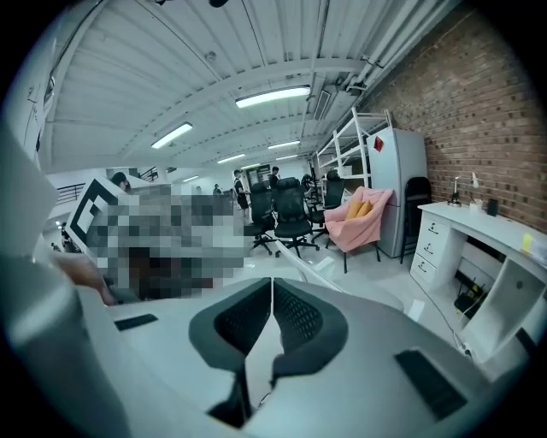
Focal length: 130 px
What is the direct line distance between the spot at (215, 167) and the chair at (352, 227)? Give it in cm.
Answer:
Around 526 cm
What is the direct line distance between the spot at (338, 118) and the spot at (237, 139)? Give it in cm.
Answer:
Around 319 cm
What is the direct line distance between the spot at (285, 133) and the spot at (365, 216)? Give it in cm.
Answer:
Around 447 cm
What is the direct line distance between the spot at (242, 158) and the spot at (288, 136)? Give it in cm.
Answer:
Around 207 cm
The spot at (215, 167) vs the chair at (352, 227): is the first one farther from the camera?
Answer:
Yep
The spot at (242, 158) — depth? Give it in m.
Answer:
Around 4.90 m
